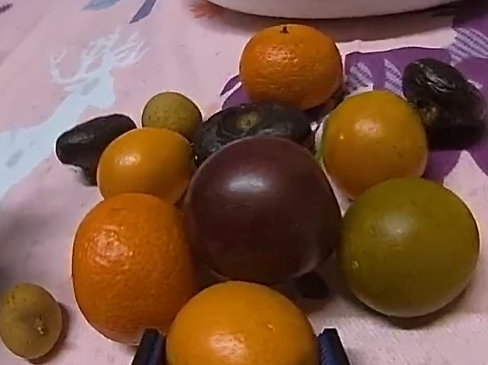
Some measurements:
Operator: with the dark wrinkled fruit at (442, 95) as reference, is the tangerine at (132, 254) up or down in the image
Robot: Down
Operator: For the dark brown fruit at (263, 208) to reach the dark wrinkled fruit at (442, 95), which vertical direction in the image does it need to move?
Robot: Up
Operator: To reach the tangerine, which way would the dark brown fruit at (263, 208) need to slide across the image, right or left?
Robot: Left
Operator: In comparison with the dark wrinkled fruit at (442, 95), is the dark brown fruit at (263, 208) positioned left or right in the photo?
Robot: Left
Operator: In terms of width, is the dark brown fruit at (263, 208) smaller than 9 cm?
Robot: Yes
